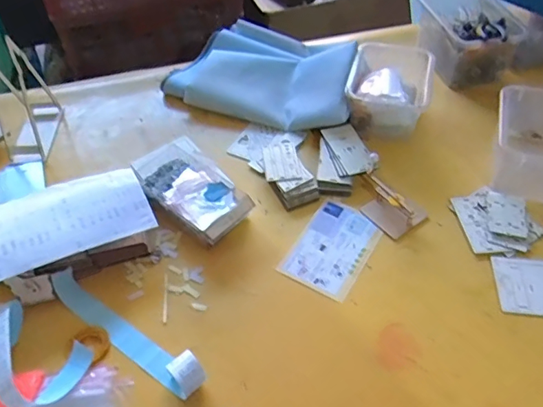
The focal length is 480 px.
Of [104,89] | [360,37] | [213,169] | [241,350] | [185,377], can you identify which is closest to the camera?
[185,377]

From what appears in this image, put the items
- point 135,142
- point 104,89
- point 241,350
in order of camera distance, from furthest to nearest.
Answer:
point 104,89 > point 135,142 > point 241,350

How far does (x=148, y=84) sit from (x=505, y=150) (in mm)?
900

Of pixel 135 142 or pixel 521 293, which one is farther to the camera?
pixel 135 142

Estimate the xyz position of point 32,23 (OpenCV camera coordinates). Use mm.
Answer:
(-1033, -780, 2067)

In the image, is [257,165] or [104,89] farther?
[104,89]

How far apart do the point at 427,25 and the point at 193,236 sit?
3.099 feet

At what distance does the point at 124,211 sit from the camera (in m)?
0.888

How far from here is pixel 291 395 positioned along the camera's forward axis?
0.743 metres

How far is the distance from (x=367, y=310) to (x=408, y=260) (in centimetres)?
14.2

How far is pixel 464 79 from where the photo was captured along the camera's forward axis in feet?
4.261

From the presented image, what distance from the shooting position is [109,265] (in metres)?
0.898

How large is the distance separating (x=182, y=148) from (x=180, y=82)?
26.4 cm

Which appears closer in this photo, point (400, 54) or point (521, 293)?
point (521, 293)

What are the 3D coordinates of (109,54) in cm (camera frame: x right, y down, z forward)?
(-58.3, -53.5, 171.9)

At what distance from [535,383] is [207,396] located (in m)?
0.507

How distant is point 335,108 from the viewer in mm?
1086

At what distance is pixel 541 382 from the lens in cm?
74.0

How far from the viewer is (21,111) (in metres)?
1.126

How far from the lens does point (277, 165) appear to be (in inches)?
40.86

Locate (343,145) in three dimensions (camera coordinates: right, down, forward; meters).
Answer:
(0.163, -0.131, 1.078)

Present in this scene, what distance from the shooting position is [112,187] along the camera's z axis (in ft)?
3.064

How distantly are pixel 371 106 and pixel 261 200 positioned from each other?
1.050 ft
